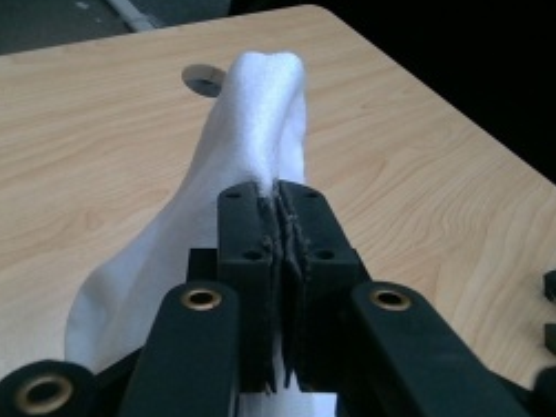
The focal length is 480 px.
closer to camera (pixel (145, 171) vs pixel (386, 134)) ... pixel (145, 171)
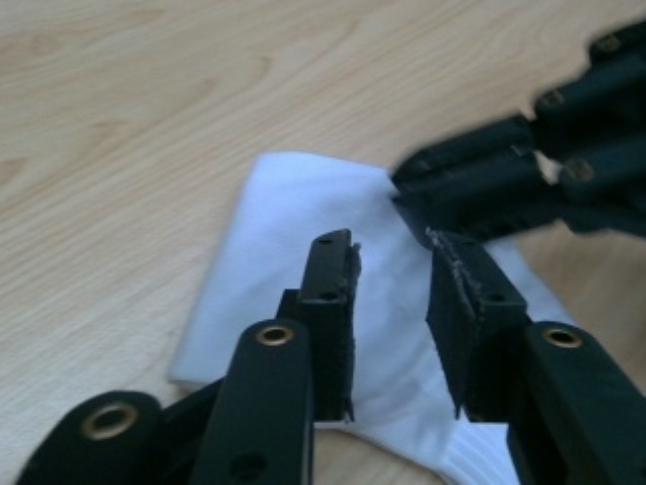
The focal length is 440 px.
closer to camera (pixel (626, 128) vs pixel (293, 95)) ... pixel (626, 128)
